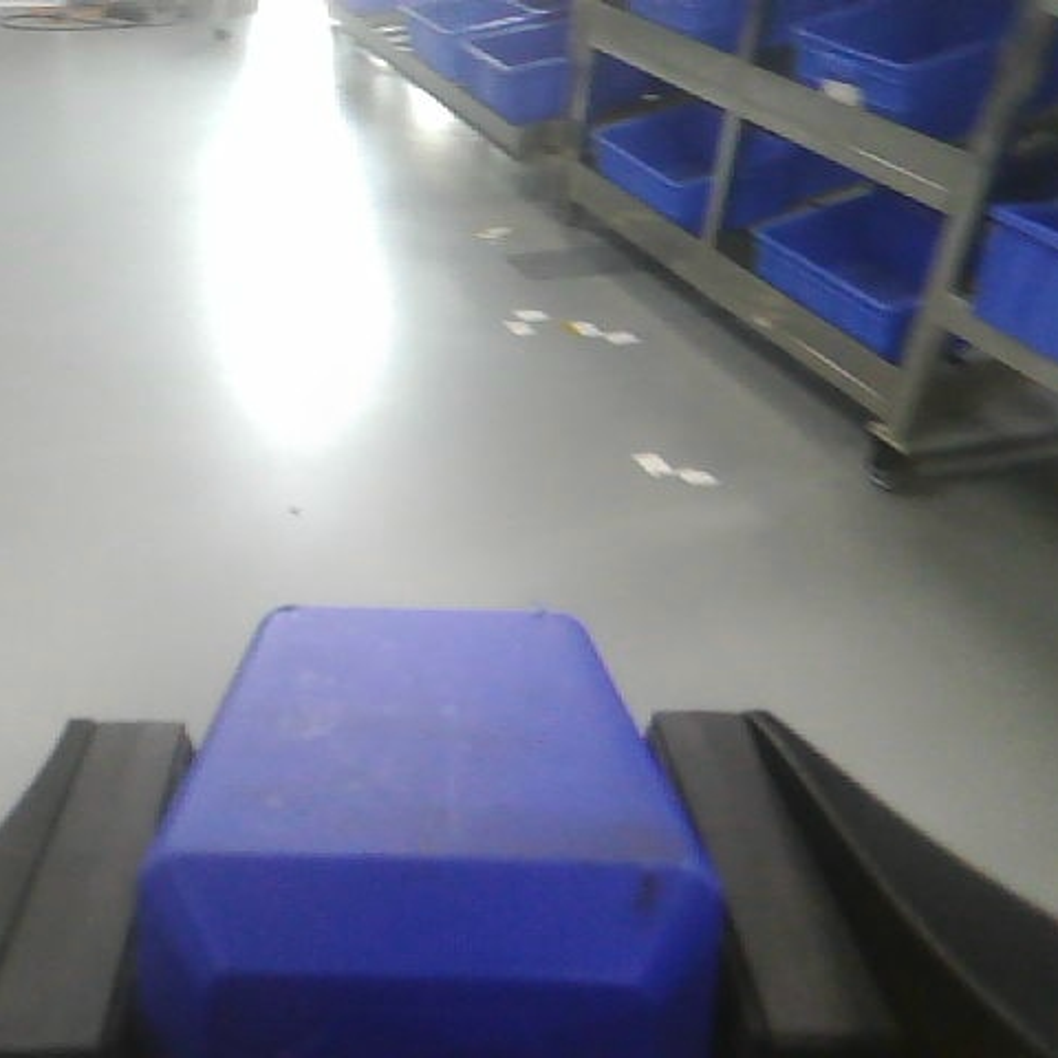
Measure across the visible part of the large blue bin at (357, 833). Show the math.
True size ~ 4.3 cm
Endpoints: (159, 833), (691, 833)
Size in pixels = 691 - 159 = 532 px
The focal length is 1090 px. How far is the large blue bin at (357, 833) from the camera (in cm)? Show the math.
Depth = focal length * true size / size in pixels = 1090 * 4.3 / 532 = 8.8 cm
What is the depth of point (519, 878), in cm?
8.4
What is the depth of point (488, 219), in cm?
301.7
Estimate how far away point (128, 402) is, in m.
2.098
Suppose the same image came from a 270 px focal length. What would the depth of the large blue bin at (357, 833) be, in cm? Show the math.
Depth = focal length * true size / size in pixels = 270 * 4.3 / 532 = 2.2 cm
